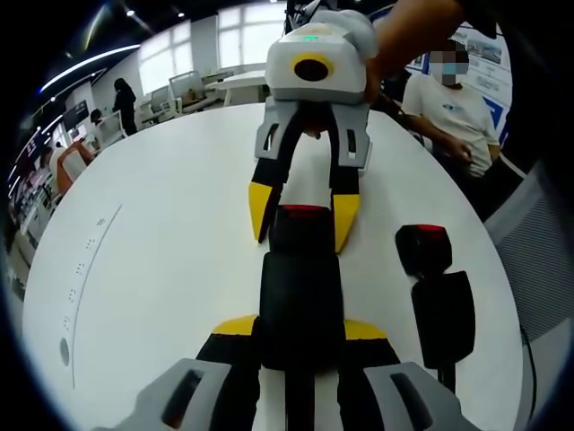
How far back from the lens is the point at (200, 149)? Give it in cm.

28.7

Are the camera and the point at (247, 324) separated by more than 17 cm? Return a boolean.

false

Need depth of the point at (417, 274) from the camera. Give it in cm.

13.7

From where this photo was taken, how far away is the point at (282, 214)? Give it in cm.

15.2

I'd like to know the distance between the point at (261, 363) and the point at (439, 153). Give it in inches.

39.3

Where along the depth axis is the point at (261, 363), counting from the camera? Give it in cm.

8.8

